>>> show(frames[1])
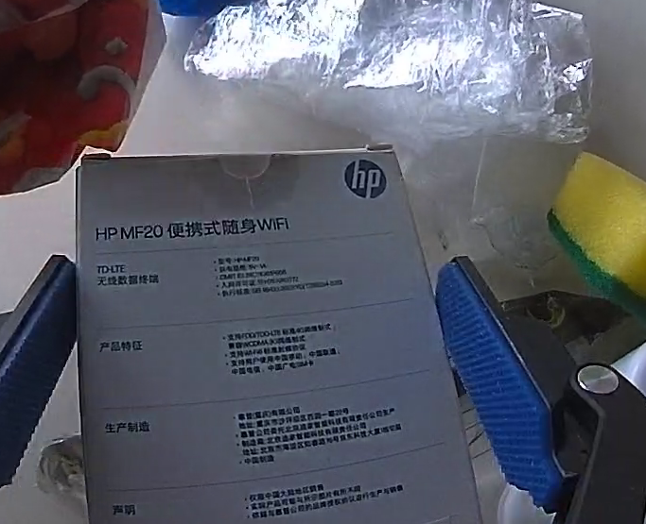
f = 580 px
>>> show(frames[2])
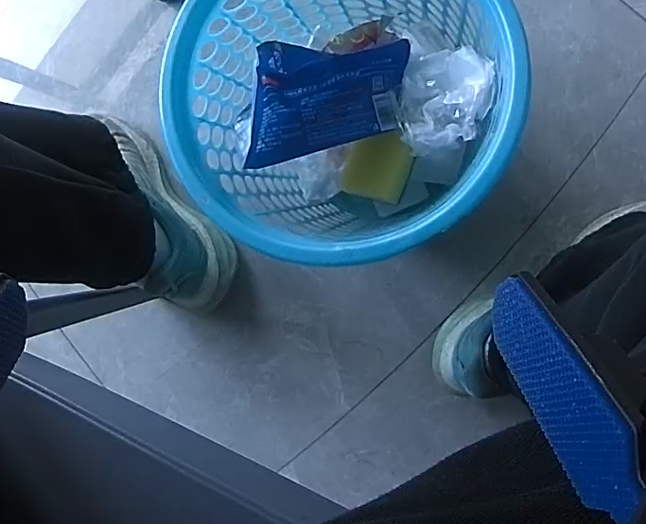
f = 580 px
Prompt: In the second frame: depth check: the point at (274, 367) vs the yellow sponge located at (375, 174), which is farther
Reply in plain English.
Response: The farther one is the point at (274, 367).

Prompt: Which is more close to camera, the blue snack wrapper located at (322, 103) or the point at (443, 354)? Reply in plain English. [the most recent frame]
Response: The blue snack wrapper located at (322, 103) is nearer the lens.

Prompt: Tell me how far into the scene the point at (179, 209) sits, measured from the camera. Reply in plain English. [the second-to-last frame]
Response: Depth: 12.3 cm.

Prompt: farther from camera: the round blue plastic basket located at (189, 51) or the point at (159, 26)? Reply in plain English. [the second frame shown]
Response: The point at (159, 26) lies farther out.

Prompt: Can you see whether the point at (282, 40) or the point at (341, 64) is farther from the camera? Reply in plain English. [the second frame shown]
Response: The point at (282, 40) is further away.

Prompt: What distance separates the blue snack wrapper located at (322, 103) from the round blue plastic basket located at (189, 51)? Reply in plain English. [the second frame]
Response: About 11.8 cm, straight-line.

